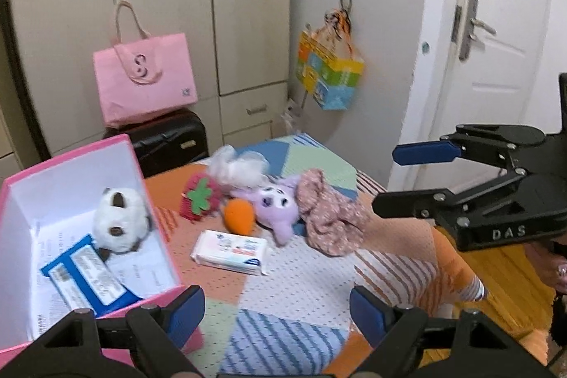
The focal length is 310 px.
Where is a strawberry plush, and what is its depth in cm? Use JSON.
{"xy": [197, 198], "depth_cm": 39.7}
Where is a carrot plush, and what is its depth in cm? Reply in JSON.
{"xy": [239, 214], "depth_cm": 38.3}
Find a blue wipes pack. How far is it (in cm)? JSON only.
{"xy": [91, 276], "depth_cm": 30.3}
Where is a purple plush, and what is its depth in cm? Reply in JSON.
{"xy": [277, 208], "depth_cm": 38.8}
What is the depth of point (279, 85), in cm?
127.7
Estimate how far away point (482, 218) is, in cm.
13.6
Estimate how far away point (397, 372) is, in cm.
6.3
